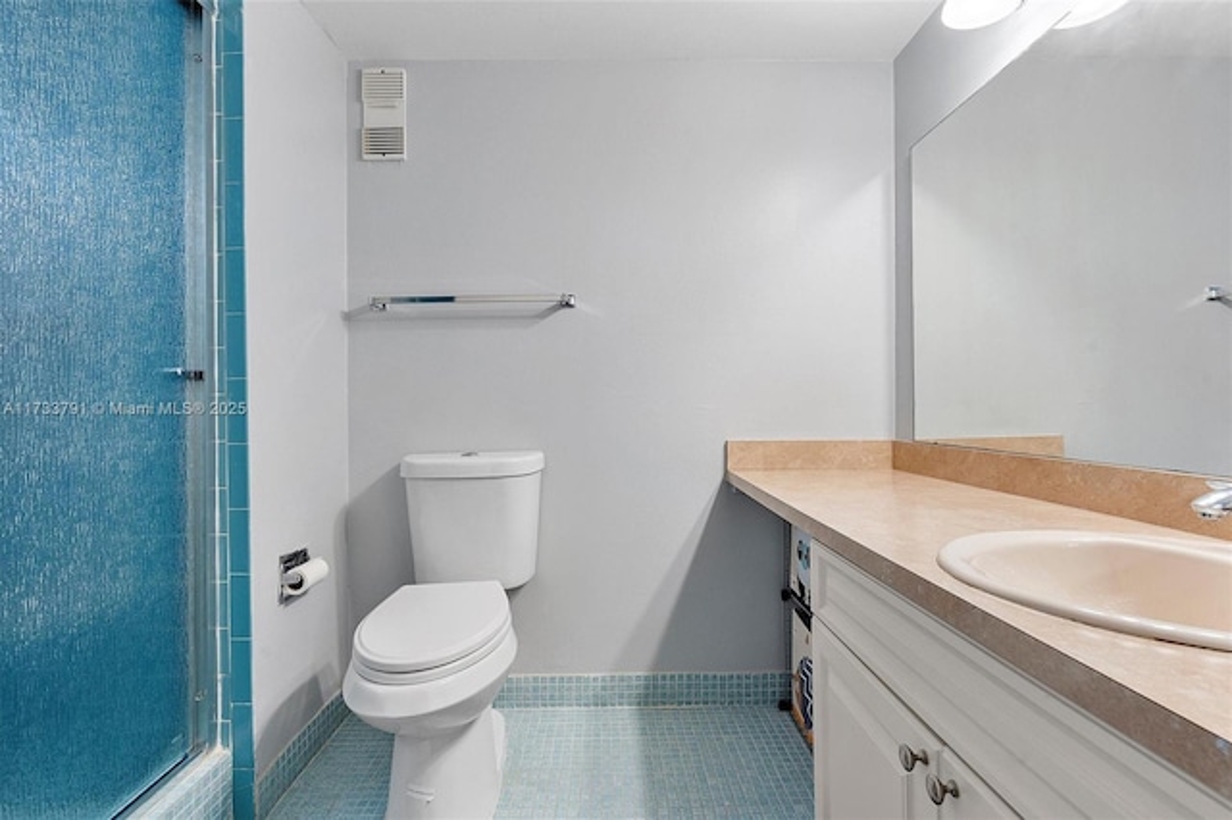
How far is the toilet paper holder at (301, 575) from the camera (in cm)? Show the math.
Endpoints: (301, 548), (301, 597)
Actual size ≈ 12.5 cm
Apparent size = 597 - 548 = 49 px
Focal length ≈ 590 px
Distance from the camera = focal length · actual size / apparent size = 590 · 12.5 / 49 = 150.5 cm
